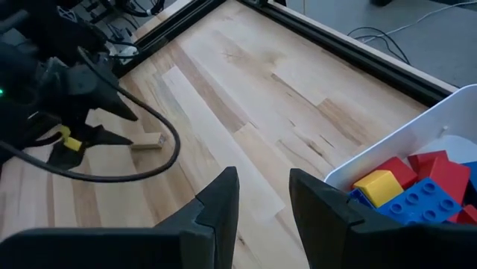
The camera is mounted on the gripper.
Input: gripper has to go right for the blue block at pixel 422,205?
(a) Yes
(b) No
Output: (a) Yes
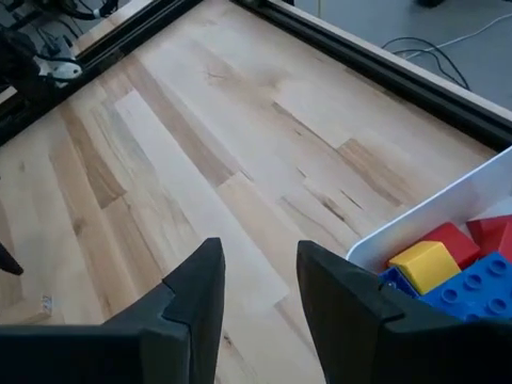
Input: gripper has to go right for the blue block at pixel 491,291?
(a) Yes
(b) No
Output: (a) Yes
